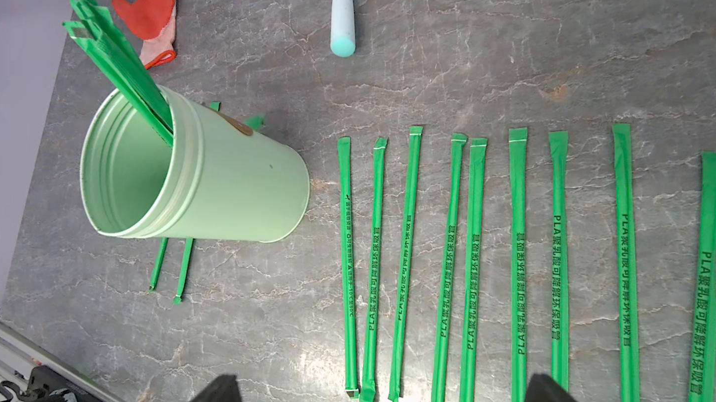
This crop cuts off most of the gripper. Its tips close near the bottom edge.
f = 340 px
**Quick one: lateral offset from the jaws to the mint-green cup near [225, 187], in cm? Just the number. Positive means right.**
-12.0

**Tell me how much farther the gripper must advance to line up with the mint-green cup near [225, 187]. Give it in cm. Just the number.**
17.4

